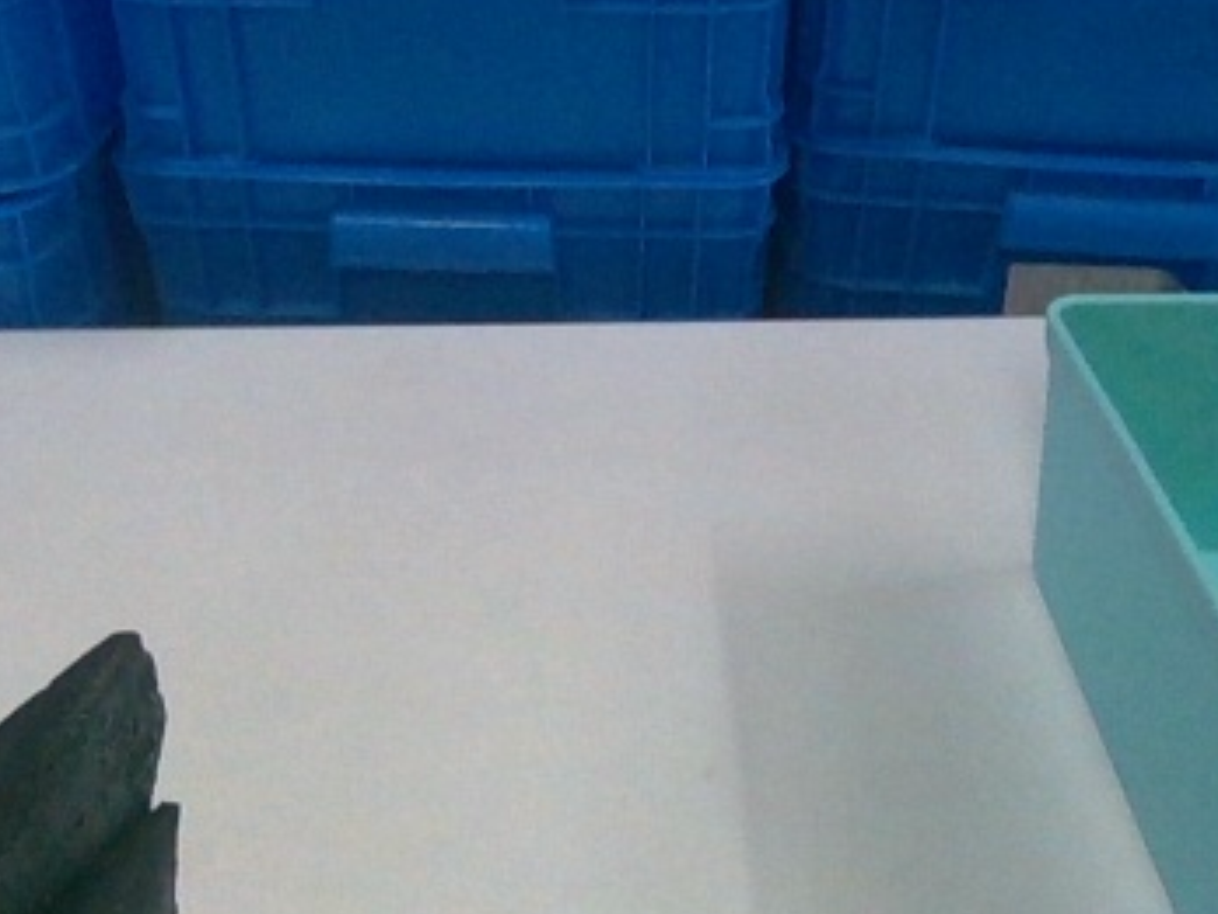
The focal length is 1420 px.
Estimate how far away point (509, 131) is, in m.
0.639
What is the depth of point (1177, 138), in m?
0.670
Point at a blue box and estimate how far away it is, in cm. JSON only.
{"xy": [894, 229], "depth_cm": 69.9}
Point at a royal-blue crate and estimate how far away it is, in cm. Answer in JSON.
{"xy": [257, 243], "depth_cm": 66.8}
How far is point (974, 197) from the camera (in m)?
0.686
